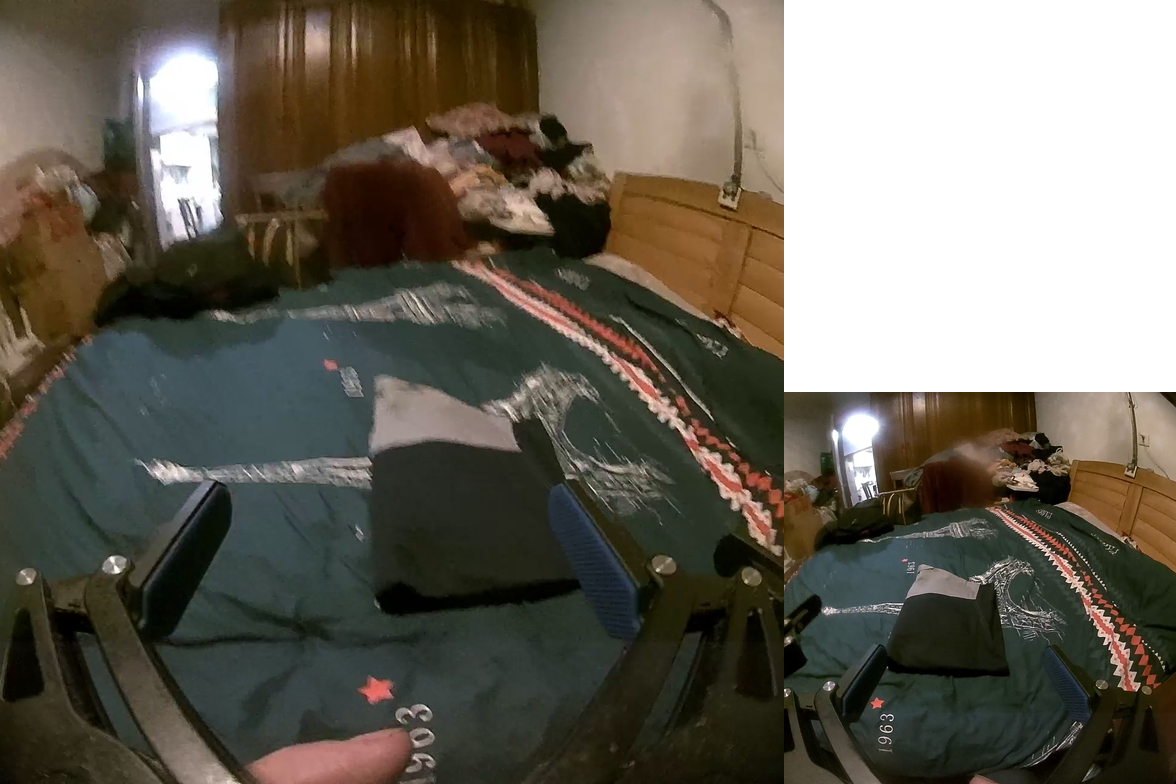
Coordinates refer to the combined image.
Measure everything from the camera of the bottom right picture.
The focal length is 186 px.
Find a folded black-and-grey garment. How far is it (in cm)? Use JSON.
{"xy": [950, 630], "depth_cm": 41.2}
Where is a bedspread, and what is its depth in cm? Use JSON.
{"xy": [967, 718], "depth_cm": 28.6}
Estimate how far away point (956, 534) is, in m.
0.927
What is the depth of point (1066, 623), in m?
0.424
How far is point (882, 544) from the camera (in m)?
0.907
